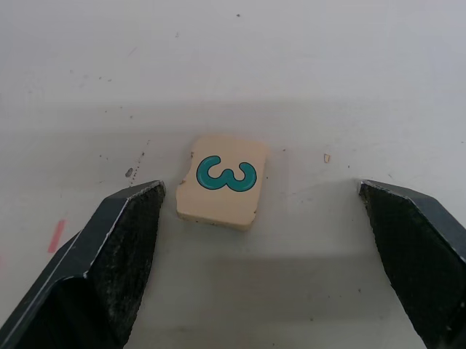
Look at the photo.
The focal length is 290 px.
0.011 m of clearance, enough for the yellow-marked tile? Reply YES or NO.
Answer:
NO
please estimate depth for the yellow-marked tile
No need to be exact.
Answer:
Close to 0.10 m.
